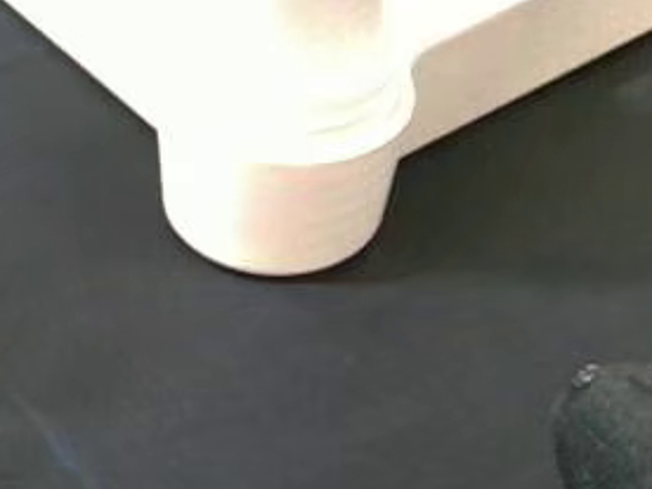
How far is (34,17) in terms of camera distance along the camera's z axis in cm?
25.7

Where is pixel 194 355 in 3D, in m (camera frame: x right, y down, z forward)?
(-0.025, 0.021, 0.181)

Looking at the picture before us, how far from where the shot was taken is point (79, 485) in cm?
15.8

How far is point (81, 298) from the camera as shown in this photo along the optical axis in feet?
0.620

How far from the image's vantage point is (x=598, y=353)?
0.631 ft

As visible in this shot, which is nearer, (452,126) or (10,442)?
(10,442)

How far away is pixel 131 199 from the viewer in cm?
21.1

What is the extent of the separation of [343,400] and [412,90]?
60mm

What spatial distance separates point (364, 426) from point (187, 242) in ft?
0.182

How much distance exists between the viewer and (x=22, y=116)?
23.0 cm

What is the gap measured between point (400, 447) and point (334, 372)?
20mm

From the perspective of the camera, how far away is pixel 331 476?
166mm

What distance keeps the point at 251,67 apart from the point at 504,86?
8.3cm

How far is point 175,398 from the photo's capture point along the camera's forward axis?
6.83 inches

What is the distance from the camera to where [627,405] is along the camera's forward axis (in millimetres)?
92

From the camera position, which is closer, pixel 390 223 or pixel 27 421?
pixel 27 421

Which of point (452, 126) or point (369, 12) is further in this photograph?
point (452, 126)

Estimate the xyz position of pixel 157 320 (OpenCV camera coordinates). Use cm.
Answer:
(-3.3, 1.5, 18.7)

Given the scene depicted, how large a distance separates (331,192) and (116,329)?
0.049 metres

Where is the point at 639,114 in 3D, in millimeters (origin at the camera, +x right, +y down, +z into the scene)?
(76, -32, 252)

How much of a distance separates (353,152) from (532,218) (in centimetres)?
6.0
